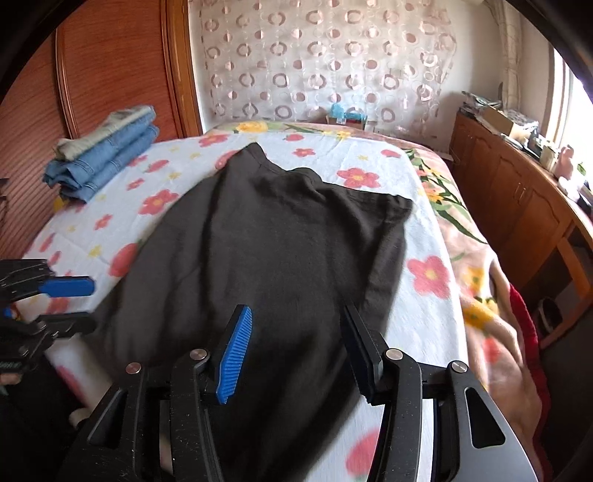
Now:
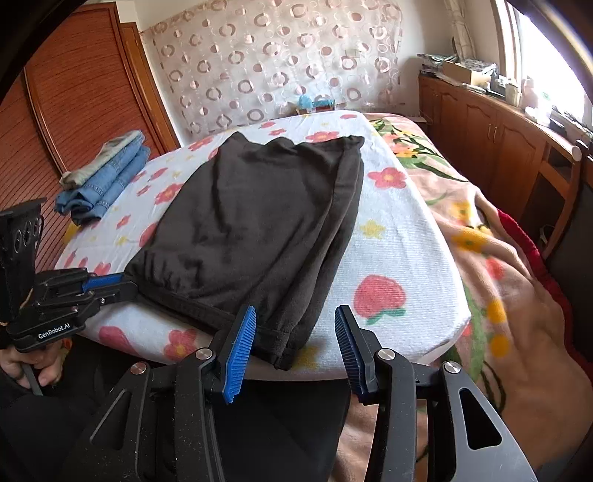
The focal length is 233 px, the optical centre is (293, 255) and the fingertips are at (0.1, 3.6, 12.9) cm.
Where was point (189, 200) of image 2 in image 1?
[172, 238]
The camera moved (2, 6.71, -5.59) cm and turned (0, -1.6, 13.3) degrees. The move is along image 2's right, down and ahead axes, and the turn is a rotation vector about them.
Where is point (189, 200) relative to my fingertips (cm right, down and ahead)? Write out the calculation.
In image 1: (172, 238)
Lens distortion: too large to triangulate
Estimated depth ≈ 23.7 cm
Right of the camera ≈ -11.8 cm
Down from the camera ≈ -6.1 cm
From the fingertips = (right, down, depth) − fingertips = (-11.8, -6.1, 23.7) − (0.1, 3.6, 12.9) = (-11.9, -9.7, 10.8) cm
Is that point where the fingertips would close? no
